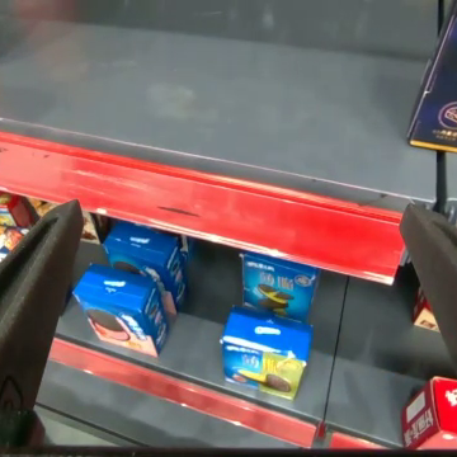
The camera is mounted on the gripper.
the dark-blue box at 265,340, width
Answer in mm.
approximately 104 mm
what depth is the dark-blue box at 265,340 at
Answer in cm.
approximately 49.4 cm
